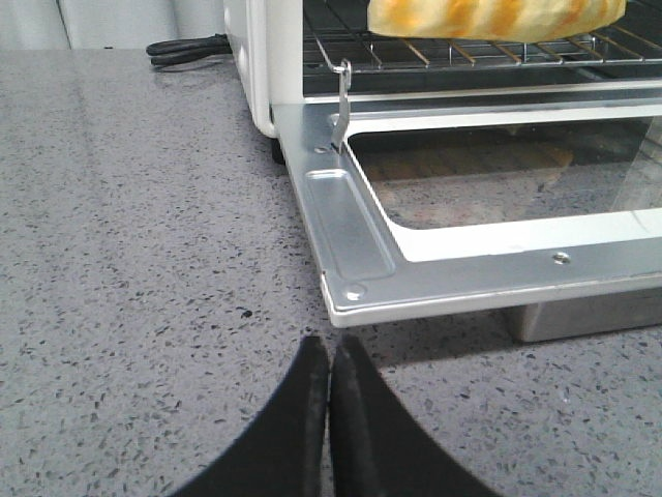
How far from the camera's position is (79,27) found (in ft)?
1.69

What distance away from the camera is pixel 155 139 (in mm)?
343

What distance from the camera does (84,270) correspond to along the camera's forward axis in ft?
0.74

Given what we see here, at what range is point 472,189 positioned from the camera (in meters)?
0.28

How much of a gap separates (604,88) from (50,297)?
1.094 ft

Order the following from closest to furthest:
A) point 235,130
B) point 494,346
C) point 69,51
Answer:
point 494,346 < point 235,130 < point 69,51

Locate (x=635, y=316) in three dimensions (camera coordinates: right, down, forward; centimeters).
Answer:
(11.3, 3.3, 19.2)

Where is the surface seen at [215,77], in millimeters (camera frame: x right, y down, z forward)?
(-103, -134, 455)

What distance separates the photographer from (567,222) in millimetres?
200

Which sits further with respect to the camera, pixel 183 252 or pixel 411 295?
pixel 183 252

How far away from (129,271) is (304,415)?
0.551 feet

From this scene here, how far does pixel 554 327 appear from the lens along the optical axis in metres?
0.19

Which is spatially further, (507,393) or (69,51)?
(69,51)

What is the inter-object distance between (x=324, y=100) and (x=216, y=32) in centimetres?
32.1

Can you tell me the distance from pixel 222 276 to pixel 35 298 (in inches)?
2.94

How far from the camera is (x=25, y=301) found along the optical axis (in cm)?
20.8

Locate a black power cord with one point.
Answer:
[186, 47]

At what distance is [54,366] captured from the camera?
181mm
